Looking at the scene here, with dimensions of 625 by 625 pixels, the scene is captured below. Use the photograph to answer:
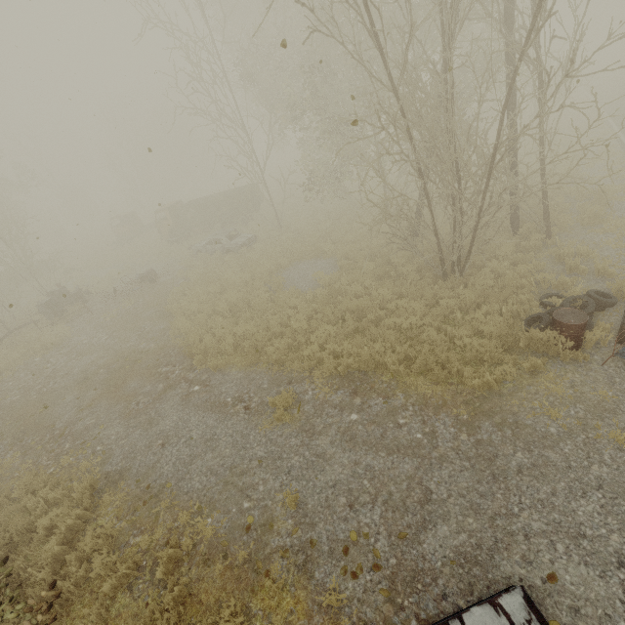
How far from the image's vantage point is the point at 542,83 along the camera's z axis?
8.80m

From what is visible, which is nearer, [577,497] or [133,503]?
[577,497]

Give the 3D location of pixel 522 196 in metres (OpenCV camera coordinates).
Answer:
(5.69, -3.13, 8.45)

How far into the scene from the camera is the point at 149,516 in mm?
6363

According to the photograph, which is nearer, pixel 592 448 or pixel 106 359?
pixel 592 448

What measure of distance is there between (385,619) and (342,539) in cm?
112

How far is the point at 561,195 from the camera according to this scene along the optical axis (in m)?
13.0

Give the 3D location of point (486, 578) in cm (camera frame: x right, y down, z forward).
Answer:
(236, 360, 423)

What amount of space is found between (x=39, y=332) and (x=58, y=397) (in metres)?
6.74

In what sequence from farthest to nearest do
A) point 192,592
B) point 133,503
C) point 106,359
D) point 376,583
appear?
point 106,359 > point 133,503 > point 192,592 > point 376,583

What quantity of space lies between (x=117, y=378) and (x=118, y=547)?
627 centimetres

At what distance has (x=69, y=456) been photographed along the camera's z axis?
8375 mm

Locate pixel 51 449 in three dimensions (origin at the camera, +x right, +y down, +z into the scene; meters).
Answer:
(-7.35, 3.86, 8.79)

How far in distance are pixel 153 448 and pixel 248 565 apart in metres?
4.03

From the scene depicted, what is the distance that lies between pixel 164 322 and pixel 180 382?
191 inches

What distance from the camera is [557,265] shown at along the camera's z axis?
949 cm

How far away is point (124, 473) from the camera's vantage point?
7438mm

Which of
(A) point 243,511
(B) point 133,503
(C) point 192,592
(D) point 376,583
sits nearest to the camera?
(D) point 376,583

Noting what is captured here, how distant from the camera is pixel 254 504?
600cm

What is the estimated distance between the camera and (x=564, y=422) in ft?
18.3

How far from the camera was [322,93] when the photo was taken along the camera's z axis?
14195 millimetres

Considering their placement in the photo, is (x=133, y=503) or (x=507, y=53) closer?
(x=133, y=503)
